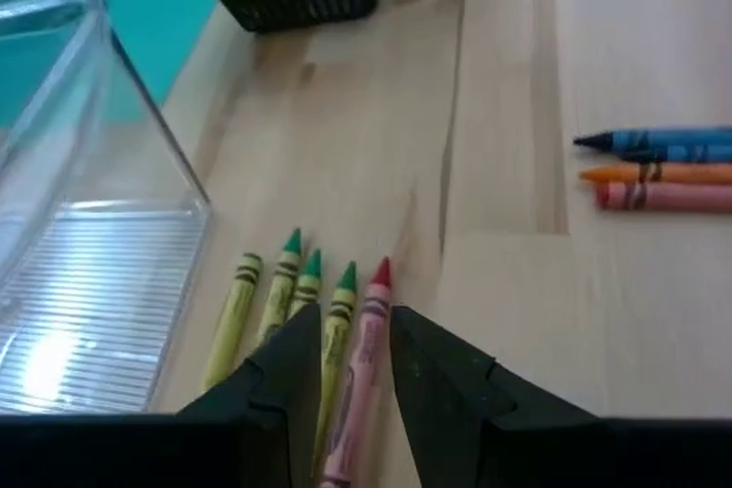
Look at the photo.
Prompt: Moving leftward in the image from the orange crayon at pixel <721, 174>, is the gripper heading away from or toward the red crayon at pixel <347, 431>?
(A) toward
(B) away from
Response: (A) toward

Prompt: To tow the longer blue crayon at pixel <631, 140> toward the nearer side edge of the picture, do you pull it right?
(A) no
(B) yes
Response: (B) yes

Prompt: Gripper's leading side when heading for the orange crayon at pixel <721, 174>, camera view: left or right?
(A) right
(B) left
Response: (A) right

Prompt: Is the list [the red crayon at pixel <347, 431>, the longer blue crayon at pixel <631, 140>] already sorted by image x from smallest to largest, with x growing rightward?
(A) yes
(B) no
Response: (A) yes

